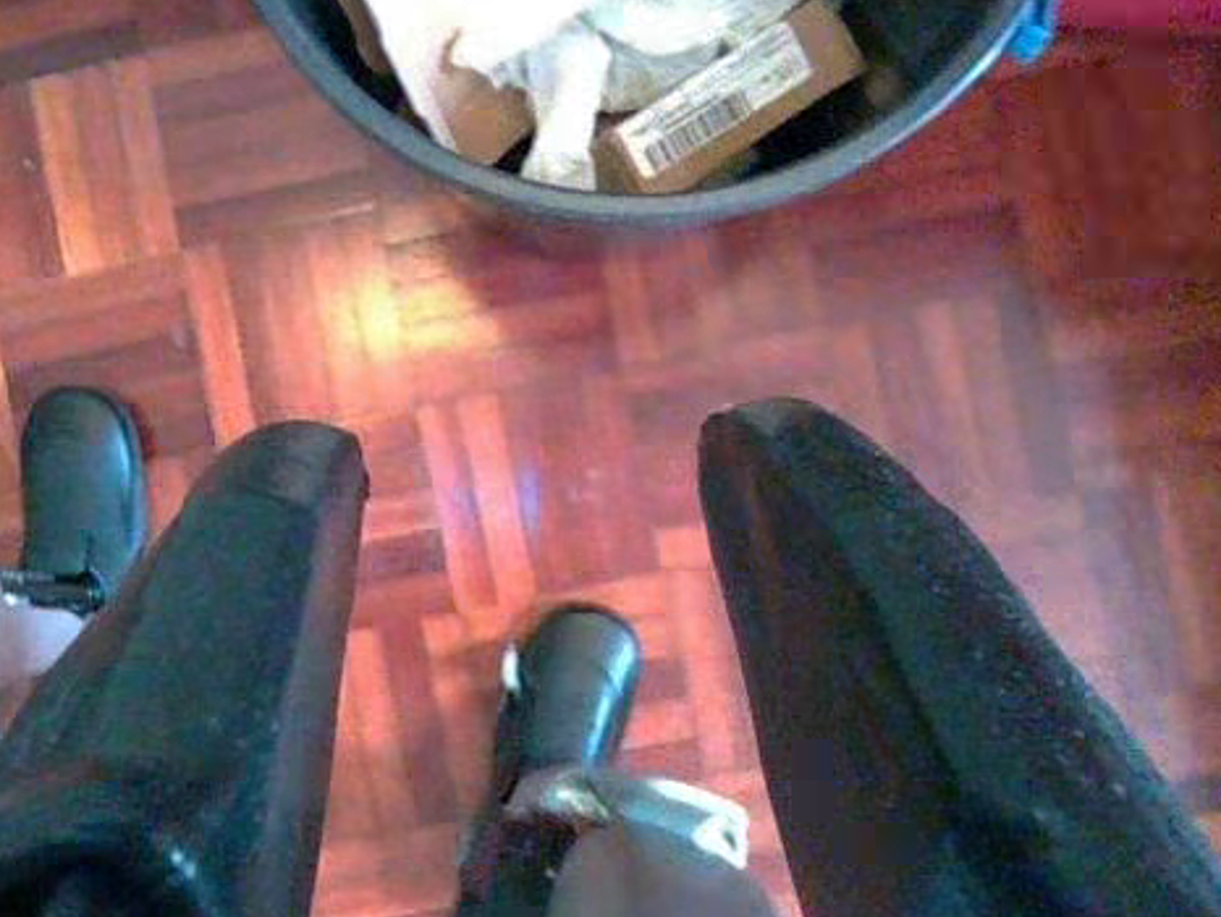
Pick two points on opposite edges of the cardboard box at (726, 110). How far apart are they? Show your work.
True size ≈ 3.7 cm
Endpoints: (703, 74), (748, 145)
Size in pixels = √((748 - 703)² + (145 - 74)²) = 84 px
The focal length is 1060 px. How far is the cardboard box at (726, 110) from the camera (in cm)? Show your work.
Depth = focal length · true size / size in pixels = 1060 · 3.7 / 84 = 46.7 cm
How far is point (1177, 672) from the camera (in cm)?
61.6
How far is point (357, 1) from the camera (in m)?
0.439
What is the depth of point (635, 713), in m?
0.643
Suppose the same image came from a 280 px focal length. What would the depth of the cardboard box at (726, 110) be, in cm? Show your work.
Depth = focal length · true size / size in pixels = 280 · 3.7 / 84 = 12.3 cm
